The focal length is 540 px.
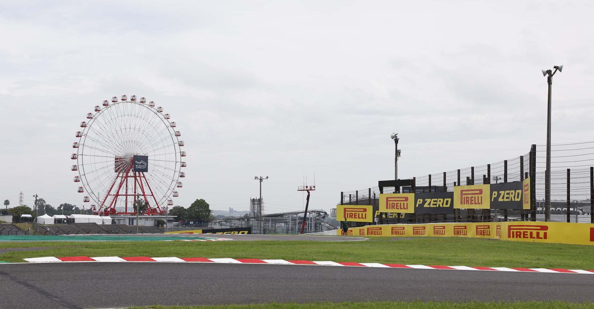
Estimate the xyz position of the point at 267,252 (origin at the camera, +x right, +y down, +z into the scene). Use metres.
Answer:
(-0.85, 2.80, 15.48)

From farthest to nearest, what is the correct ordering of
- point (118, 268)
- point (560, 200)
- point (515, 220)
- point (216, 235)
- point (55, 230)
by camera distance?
point (55, 230), point (216, 235), point (515, 220), point (560, 200), point (118, 268)

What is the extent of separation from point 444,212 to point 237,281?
25.2 meters

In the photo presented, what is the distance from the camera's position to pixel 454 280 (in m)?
10.3

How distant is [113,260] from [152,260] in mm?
833

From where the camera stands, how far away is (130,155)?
74062 mm

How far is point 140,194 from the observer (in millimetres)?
78875

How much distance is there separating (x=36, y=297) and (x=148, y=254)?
6132mm

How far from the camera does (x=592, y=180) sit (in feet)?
64.4

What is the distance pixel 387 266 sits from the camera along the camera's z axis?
12.5 meters

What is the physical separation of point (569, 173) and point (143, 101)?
2384 inches

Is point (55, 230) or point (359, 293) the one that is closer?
point (359, 293)

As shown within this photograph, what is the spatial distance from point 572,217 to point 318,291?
1713cm

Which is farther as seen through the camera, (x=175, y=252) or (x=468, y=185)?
(x=468, y=185)

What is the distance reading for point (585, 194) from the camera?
19.7m

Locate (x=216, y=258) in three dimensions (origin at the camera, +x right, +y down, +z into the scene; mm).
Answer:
(-1947, 2532, 13125)

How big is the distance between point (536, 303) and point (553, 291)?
163 centimetres

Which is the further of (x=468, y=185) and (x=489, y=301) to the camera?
(x=468, y=185)

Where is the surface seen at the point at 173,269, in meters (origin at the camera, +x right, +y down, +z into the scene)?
(-2.45, 2.29, 10.74)

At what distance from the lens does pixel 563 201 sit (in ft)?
72.2

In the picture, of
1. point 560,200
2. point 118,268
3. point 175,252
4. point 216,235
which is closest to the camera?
point 118,268

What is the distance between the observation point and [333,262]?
12875mm

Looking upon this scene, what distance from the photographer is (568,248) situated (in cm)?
1869
